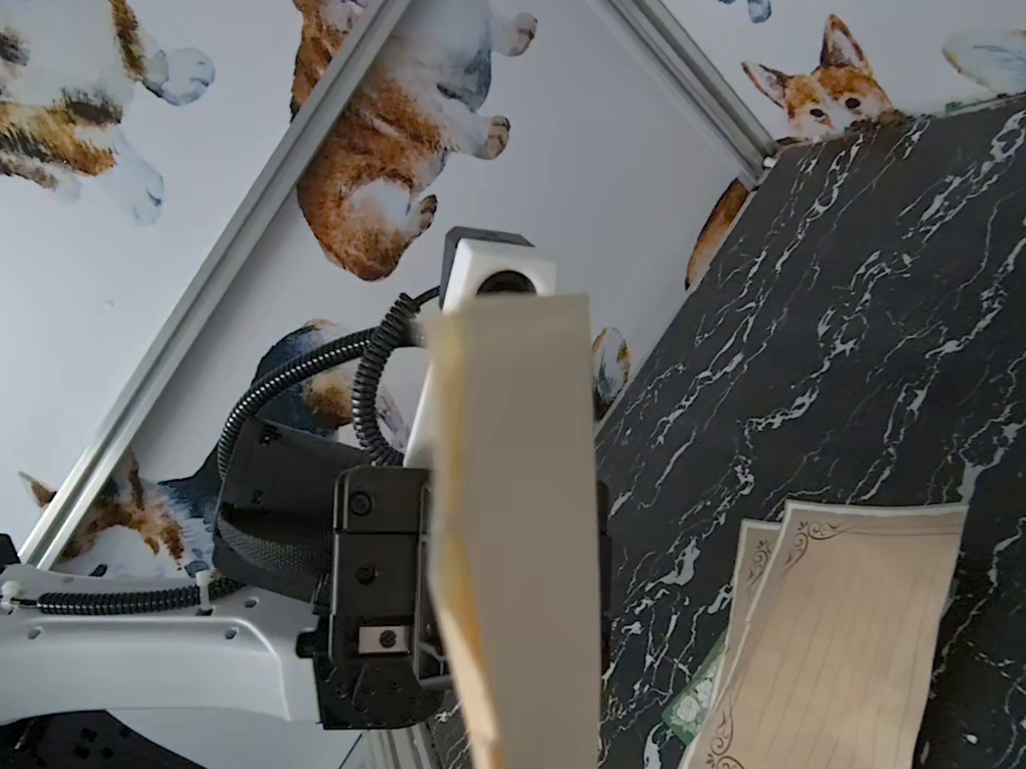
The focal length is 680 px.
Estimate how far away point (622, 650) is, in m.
0.557
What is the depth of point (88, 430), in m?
0.674
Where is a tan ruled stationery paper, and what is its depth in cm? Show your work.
Location: (802, 751)
Opposite edges: (746, 633), (925, 699)
Size in pixels = √((925 − 746)² + (699 − 633)²) = 191 px
Physical size ≈ 11.7 cm
Distance from the camera = focal length × physical size ÷ size in pixels = 680 × 11.7 ÷ 191 = 41.7 cm
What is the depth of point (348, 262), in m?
0.710
